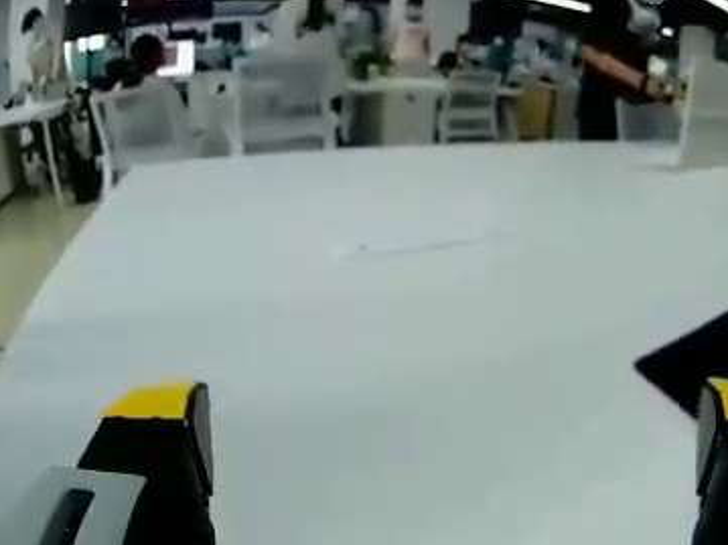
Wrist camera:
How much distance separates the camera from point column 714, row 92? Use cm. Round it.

approx. 91 cm

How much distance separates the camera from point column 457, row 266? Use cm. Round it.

approx. 57 cm

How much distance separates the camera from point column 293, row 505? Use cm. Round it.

approx. 27 cm

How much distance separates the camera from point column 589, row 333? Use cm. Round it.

approx. 42 cm

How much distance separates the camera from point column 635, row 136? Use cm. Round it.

approx. 145 cm

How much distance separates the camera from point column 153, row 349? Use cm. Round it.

approx. 41 cm

